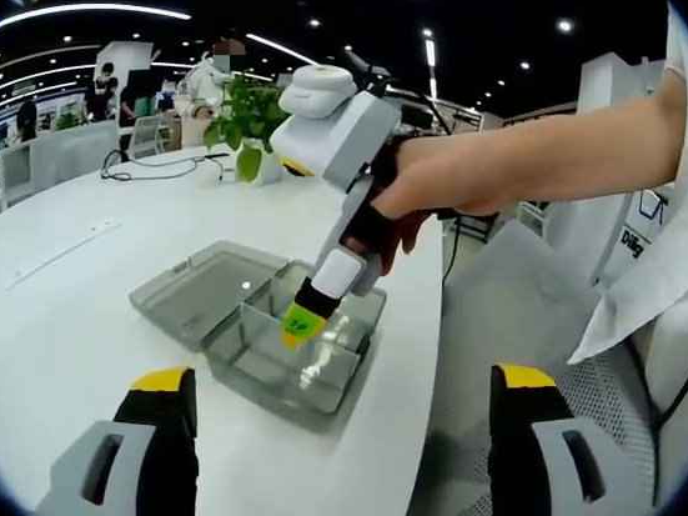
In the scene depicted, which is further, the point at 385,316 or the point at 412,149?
the point at 385,316

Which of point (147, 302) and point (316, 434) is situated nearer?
point (316, 434)

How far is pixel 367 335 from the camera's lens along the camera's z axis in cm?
22.5

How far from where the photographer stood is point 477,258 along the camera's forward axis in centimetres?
36.7

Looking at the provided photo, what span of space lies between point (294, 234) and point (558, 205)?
8.352 feet

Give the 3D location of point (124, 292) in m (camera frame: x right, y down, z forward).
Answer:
(-0.272, 0.045, 0.240)

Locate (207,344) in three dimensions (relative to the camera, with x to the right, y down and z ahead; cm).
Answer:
(-10.8, 6.9, 18.2)

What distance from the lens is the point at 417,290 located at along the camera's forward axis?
1.249 feet

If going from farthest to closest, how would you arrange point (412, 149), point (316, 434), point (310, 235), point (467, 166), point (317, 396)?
point (310, 235)
point (317, 396)
point (316, 434)
point (412, 149)
point (467, 166)

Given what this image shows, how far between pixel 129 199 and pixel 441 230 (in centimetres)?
78.8

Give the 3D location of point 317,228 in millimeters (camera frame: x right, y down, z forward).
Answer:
(-50, -58, 501)

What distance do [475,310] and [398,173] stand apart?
232 millimetres

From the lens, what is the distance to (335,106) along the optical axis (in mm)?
136

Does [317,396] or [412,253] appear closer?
[317,396]

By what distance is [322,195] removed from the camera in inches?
27.04

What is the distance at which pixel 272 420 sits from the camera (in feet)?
0.58

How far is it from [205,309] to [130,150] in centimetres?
270.8

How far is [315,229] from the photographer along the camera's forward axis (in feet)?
1.62

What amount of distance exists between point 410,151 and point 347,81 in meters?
0.06

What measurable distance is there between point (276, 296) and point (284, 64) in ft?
18.94

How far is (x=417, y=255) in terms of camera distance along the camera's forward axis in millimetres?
485

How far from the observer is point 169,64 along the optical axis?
320.4 cm

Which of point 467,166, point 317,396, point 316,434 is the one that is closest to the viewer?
point 467,166
